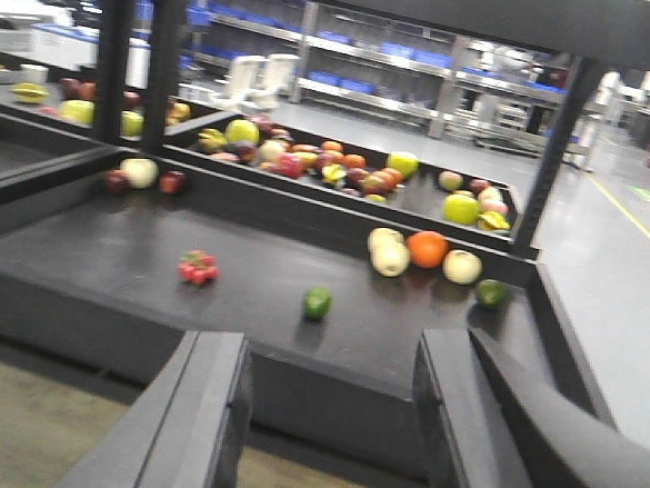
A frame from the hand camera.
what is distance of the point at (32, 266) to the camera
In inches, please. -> Around 38.3 in
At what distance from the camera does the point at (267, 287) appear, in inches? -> Around 42.6 in
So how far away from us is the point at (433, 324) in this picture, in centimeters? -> Around 108.9 cm
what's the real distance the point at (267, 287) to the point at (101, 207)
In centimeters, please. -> Around 46.9 cm
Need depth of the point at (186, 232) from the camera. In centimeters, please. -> Around 123.8 cm
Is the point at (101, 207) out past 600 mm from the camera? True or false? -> True
